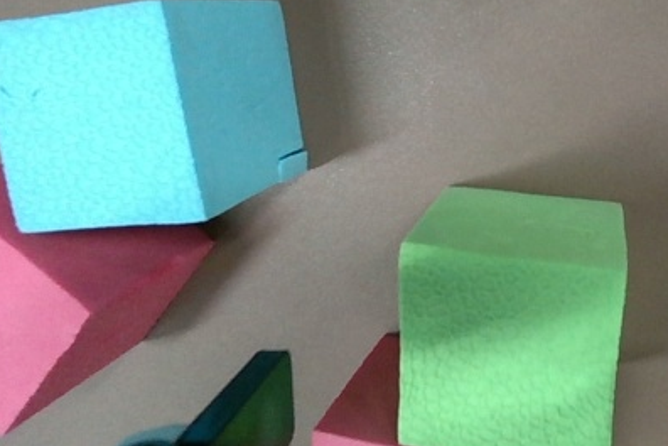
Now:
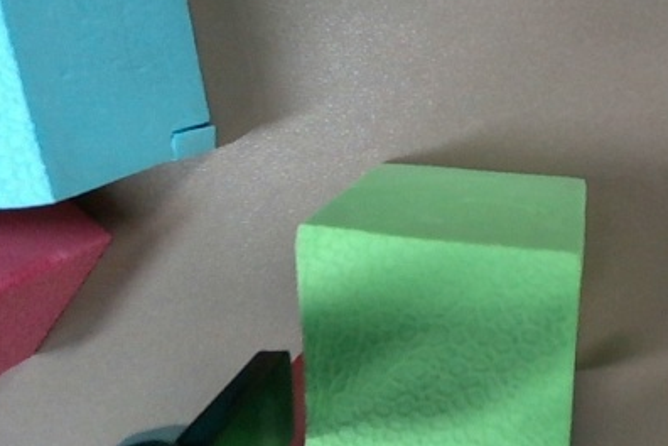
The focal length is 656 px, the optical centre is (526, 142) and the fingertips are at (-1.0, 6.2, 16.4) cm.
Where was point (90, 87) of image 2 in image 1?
[226, 125]
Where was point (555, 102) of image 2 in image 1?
[598, 136]
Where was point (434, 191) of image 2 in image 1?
[499, 213]
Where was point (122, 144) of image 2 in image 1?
[247, 171]
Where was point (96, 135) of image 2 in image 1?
[232, 165]
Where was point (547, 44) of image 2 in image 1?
[593, 90]
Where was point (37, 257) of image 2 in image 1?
[162, 260]
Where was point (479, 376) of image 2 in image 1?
[542, 365]
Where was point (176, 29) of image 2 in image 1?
[280, 72]
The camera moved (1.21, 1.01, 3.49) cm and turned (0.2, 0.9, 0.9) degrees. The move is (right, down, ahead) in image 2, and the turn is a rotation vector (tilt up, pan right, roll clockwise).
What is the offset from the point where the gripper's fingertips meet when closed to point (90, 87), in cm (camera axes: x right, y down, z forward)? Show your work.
In image 1: (226, 125)
Lens distortion: small
With the camera's turn undone = (226, 125) rotated by (-0.2, -0.9, -0.9) degrees = (213, 132)
Shift in x = 213 - 90 = 123 px
Pixels from centre = 213 - 526 = -313 px
Depth = (focal length * move right - pixels from centre * move ahead) / shift = (656 * 1.21 - (-313) * 3.49) / 123 = (793.76 - (-1092.37)) / 123 = 1886.13 / 123 = 15.3 cm
Right of the camera = (x - centre x) * depth / focal length = (90 - 526) * 15.3 / 656 = -10.2 cm
Down from the camera = (y - centre y) * depth / focal length = (87 - 142) * 15.3 / 656 = -1.3 cm
Offset = (right, down, depth) - fingertips = (-10.2, -1.3, 15.3) - (-1.0, 6.2, 16.4) = (-9.2, -7.5, -1.1) cm
Would closing now pinch that exact spot? no
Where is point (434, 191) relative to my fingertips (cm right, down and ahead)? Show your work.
In image 1: (499, 213)
Lens distortion: small
With the camera's turn undone = (499, 213) rotated by (-0.2, -0.9, -0.9) degrees = (490, 216)
Shift in x = 490 - 434 = 56 px
Pixels from centre = 490 - 526 = -36 px
Depth = (focal length * move right - pixels from centre * move ahead) / shift = (656 * 1.21 - (-36) * 3.49) / 56 = (793.76 - (-125.64)) / 56 = 919.4 / 56 = 16.4 cm
Right of the camera = (x - centre x) * depth / focal length = (434 - 526) * 16.4 / 656 = -2.3 cm
Down from the camera = (y - centre y) * depth / focal length = (191 - 142) * 16.4 / 656 = 1.2 cm
Offset = (right, down, depth) - fingertips = (-2.3, 1.2, 16.4) - (-1.0, 6.2, 16.4) = (-1.3, -5.0, 0.0) cm
Would closing now pinch that exact spot? no
